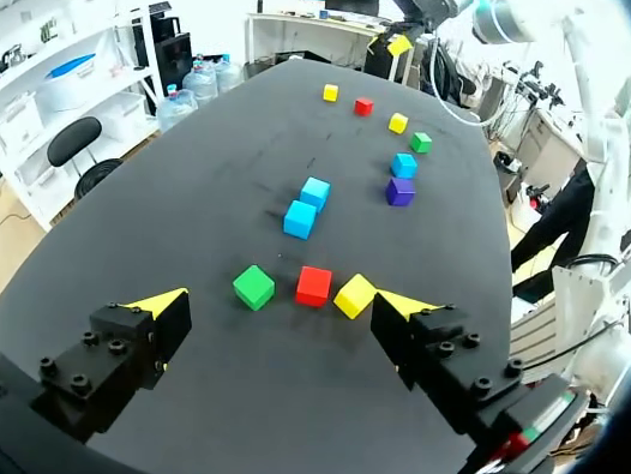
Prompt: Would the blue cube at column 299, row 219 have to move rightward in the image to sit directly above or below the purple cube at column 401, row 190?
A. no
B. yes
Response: B

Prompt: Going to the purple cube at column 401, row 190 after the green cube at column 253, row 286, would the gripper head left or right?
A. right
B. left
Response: A

